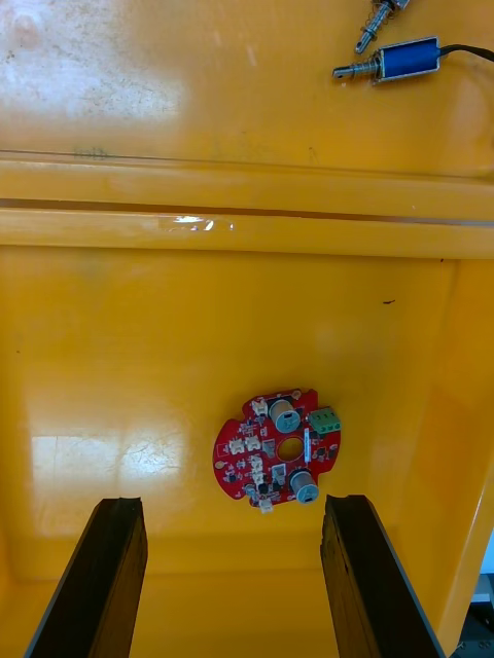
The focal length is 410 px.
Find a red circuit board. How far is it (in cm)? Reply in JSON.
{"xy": [239, 455], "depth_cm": 26.4}
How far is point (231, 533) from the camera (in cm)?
30.6
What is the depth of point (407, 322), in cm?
25.9
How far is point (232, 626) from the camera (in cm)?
28.8
